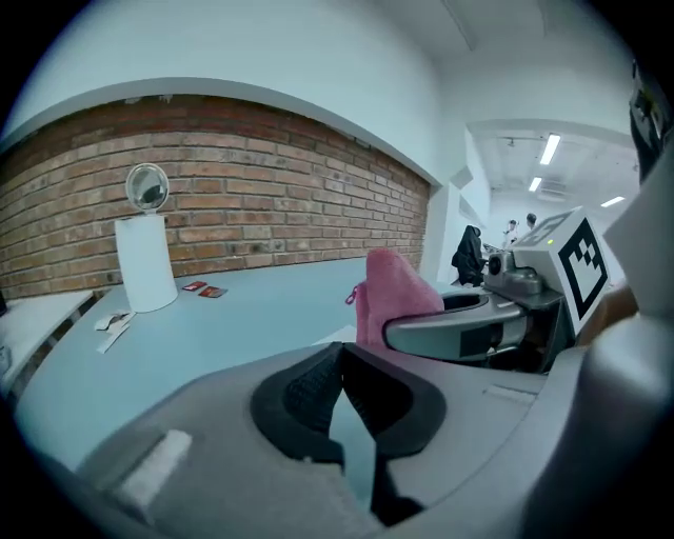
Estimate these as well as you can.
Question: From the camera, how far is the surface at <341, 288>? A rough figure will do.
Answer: The range from the camera to the surface at <341, 288> is 0.48 meters.

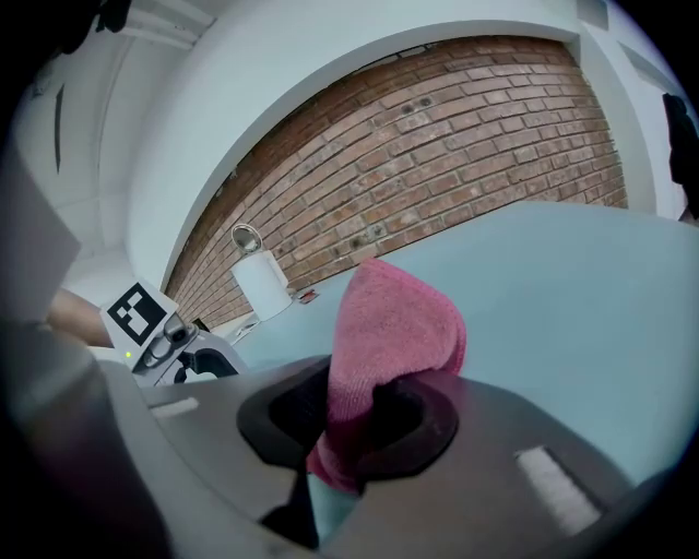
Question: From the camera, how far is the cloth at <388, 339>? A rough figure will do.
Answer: The range from the camera to the cloth at <388, 339> is 0.08 meters.

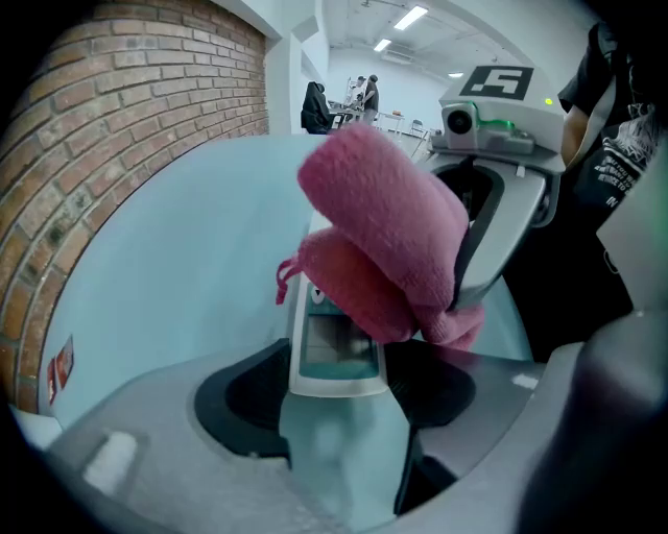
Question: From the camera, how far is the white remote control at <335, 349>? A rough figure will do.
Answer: The range from the camera to the white remote control at <335, 349> is 0.06 meters.

